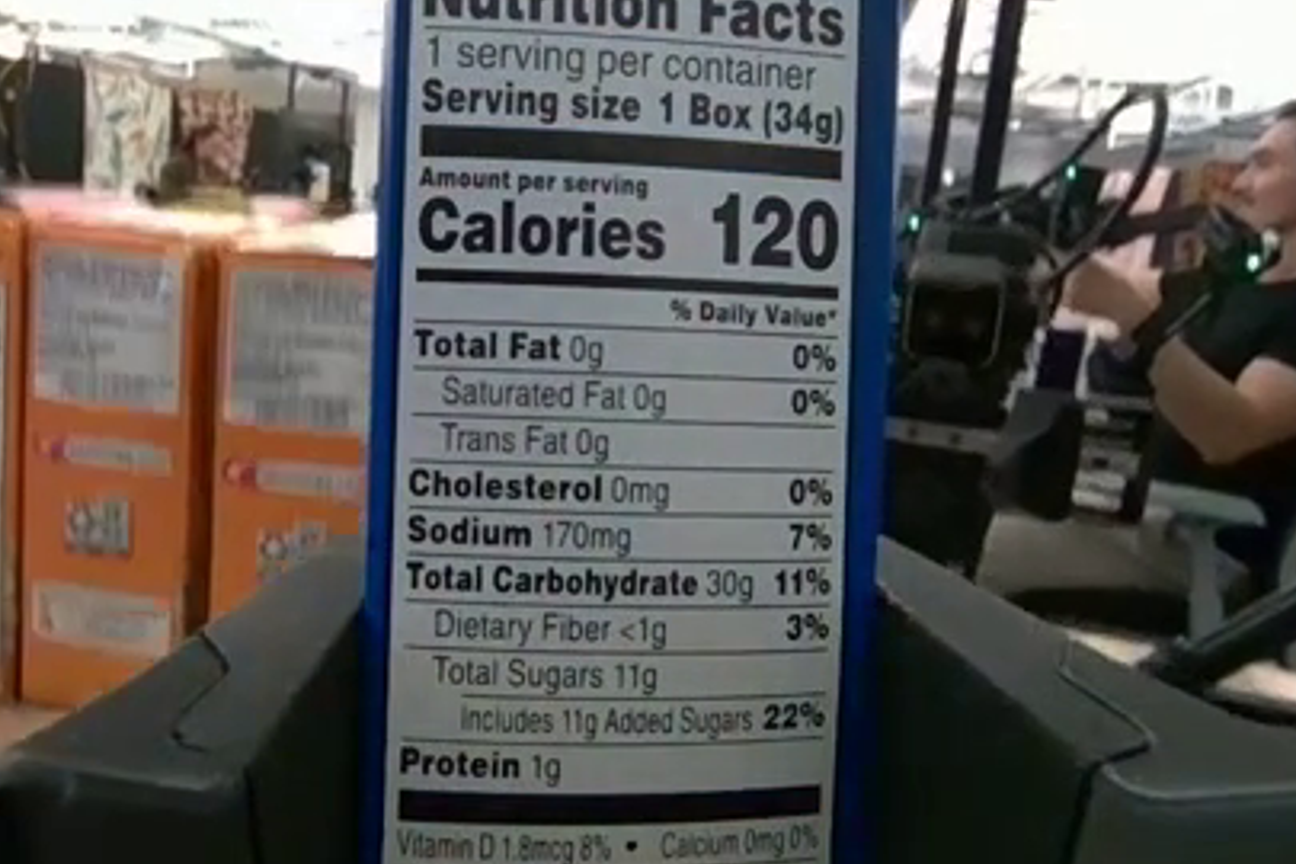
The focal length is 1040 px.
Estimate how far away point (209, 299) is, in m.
0.235
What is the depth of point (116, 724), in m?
0.061
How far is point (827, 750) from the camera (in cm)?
8.2
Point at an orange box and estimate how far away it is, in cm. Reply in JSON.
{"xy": [116, 404], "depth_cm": 23.6}
